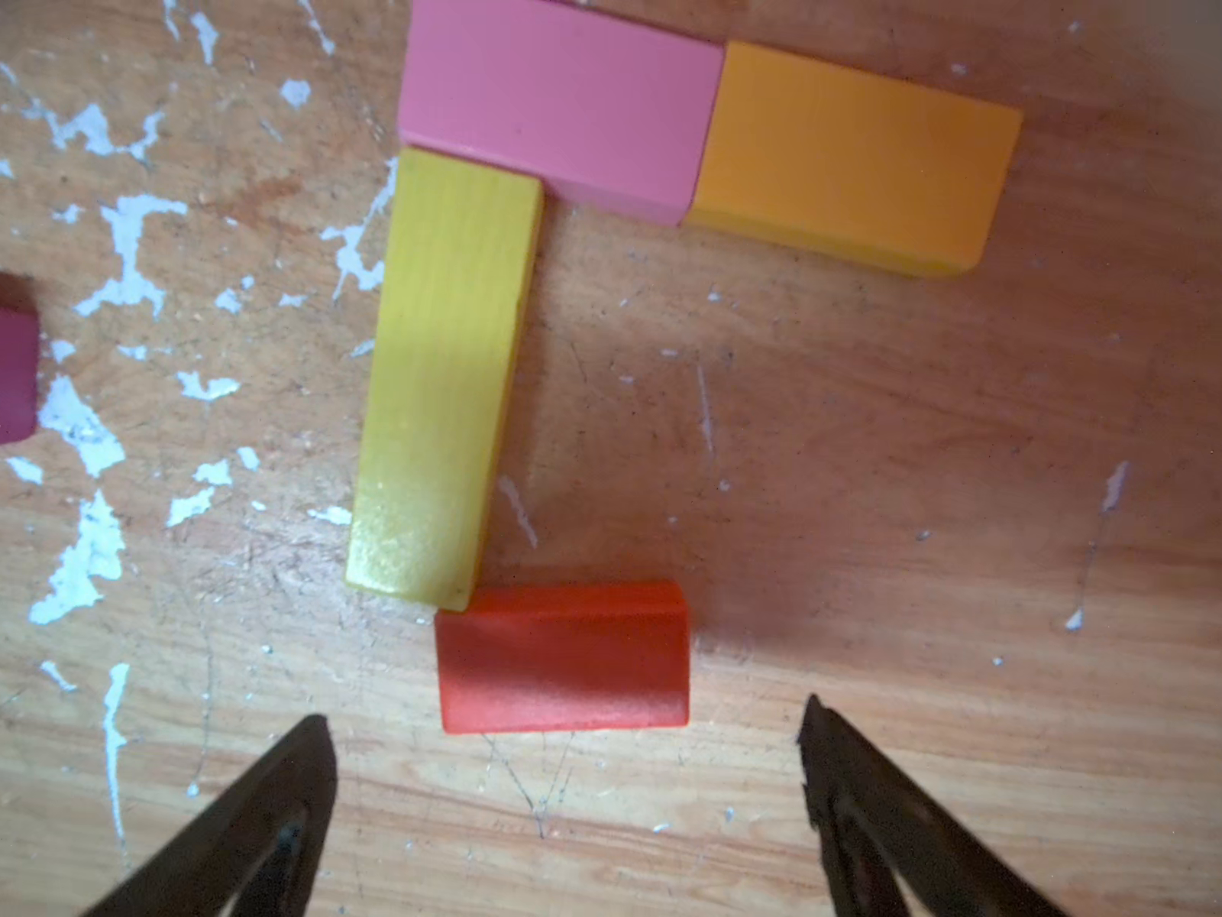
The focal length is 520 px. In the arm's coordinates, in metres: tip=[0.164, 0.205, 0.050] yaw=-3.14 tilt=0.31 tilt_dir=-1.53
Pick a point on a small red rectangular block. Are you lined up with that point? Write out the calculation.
Small red rectangular block: pixel (551, 657)
Going straight down, the gripper lands at: (575, 670)
Offset right in the image ≈ -0.006 m
Offset up in the image ≈ 0.003 m
Image right, in the arm's axes = (cos(yaw), sin(yaw)) = (cos(-3.14), sin(-3.14)) = (-1.000, -0.002)
Image up, in the arm's axes = (-sin(yaw), cos(yaw)) = (0.002, -1.000)
Move = offset right × image right + offset up × image up = -0.006 × (-1.000, -0.002) + 0.003 × (0.002, -1.000) = (0.006, -0.003) m
New position = tip + move = (0.164, 0.205) + (0.006, -0.003) = (0.170, 0.202) m
Length of the move = √(0.006² + (-0.003)²) = 0.007 m
Lined up (within 0.02 m)? 0.007 < 0.02, so yes
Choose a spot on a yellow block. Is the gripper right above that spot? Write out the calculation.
Yellow block: pixel (464, 218)
Going straight down, the gripper lands at: (575, 670)
Offset right in the image ≈ -0.025 m
Offset up in the image ≈ 0.093 m
Image right, in the arm's axes = (cos(yaw), sin(yaw)) = (cos(-3.14), sin(-3.14)) = (-1.000, -0.002)
Image up, in the arm's axes = (-sin(yaw), cos(yaw)) = (0.002, -1.000)
Move = offset right × image right + offset up × image up = -0.025 × (-1.000, -0.002) + 0.093 × (0.002, -1.000) = (0.025, -0.093) m
New position = tip + move = (0.164, 0.205) + (0.025, -0.093) = (0.189, 0.112) m
Length of the move = √(0.025² + (-0.093)²) = 0.096 m
Lined up (within 0.02 m)? 0.096 ≥ 0.02, so no
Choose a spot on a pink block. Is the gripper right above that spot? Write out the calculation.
Pink block: pixel (551, 90)
Going straight down, the gripper lands at: (575, 670)
Offset right in the image ≈ -0.006 m
Offset up in the image ≈ 0.115 m
Image right, in the arm's axes = (cos(yaw), sin(yaw)) = (cos(-3.14), sin(-3.14)) = (-1.000, -0.002)
Image up, in the arm's axes = (-sin(yaw), cos(yaw)) = (0.002, -1.000)
Move = offset right × image right + offset up × image up = -0.006 × (-1.000, -0.002) + 0.115 × (0.002, -1.000) = (0.006, -0.115) m
New position = tip + move = (0.164, 0.205) + (0.006, -0.115) = (0.170, 0.090) m
Length of the move = √(0.006² + (-0.115)²) = 0.115 m
Lined up (within 0.02 m)? 0.115 ≥ 0.02, so no
